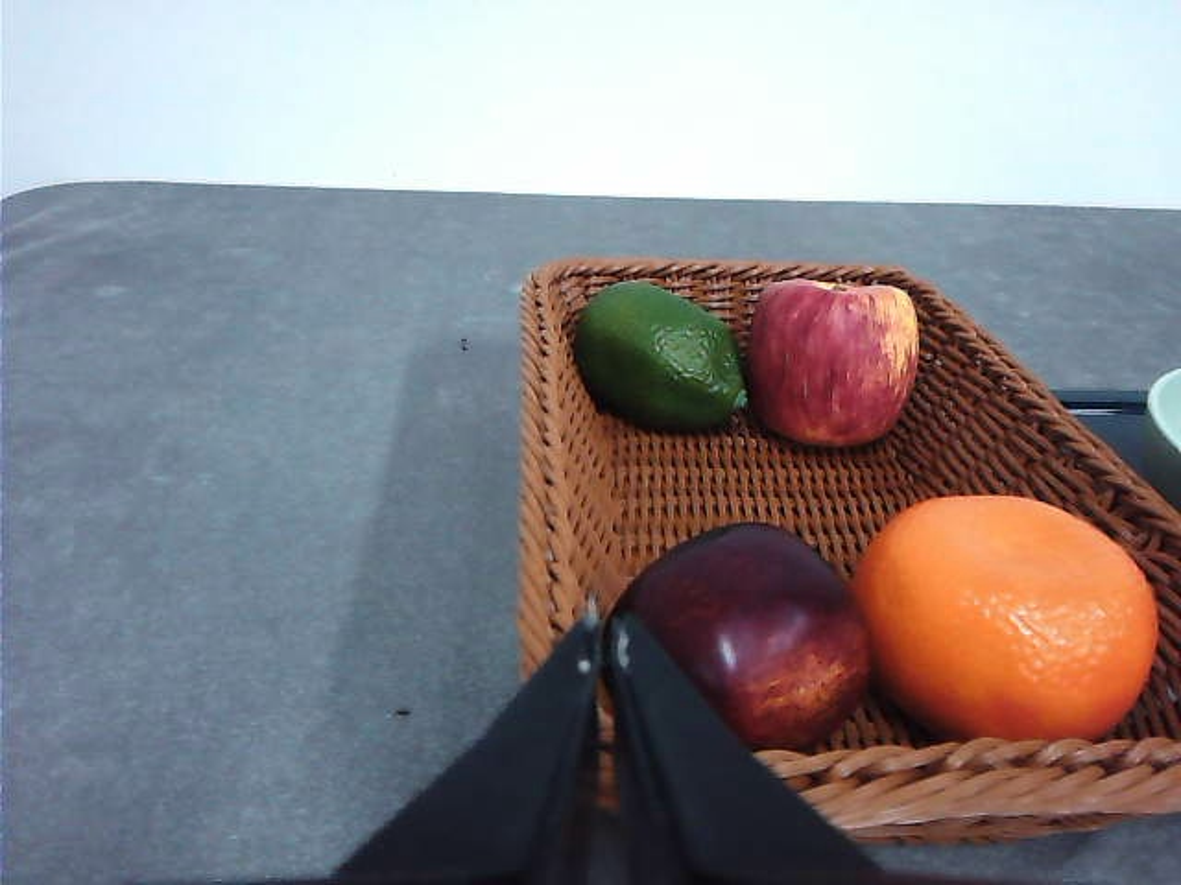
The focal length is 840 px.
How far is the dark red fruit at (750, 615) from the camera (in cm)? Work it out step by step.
Actual size ≈ 5.8 cm
Opposite edges: (683, 544), (846, 717)
Size in the image = √((846 - 683)² + (717 - 544)²) = 238 px
Distance = focal length · actual size / size in the image = 840 · 5.8 / 238 = 20.5 cm
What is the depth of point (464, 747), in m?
0.25
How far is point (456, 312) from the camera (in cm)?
50.2
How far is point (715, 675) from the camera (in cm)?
19.6
